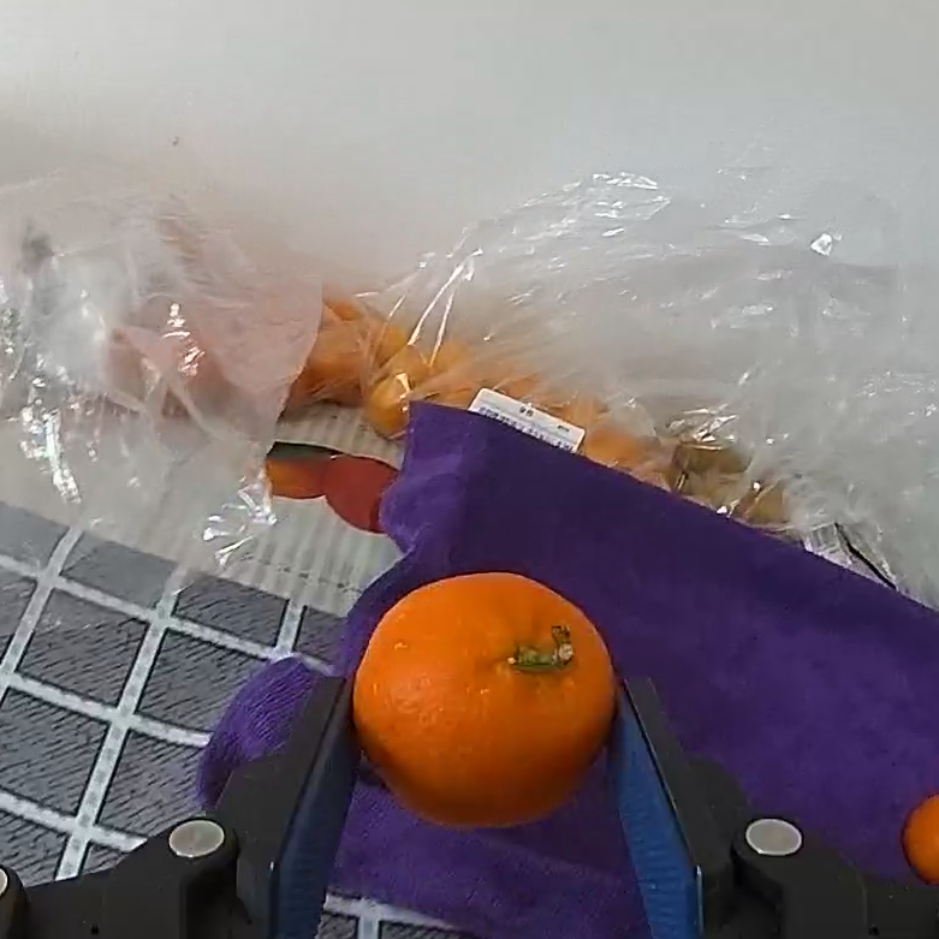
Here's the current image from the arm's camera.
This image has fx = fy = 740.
The spot occupied by the larger orange at (483, 681) is where the purple towel at (844, 702) needs to end up; what move in the camera's left/right, up/down and forward/back directions gets it there?
=> Left by 170 millimeters; up by 67 millimeters; back by 209 millimeters.
Hey, can you tell me if the larger orange at (483, 681) is narrower than 92 millimeters? Return a boolean.
=> True
